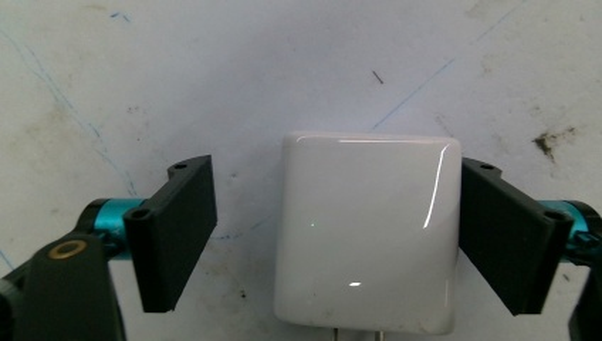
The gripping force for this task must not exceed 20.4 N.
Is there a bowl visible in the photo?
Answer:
No, there is not.
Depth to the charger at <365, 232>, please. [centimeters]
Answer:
7.7
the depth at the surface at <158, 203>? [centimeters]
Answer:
6.6
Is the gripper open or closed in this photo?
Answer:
The gripper is open.
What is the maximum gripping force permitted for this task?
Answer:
20.4 N
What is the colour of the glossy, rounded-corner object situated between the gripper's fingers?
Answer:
The glossy object is white.
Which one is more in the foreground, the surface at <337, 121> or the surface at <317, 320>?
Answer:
surface at <317, 320>
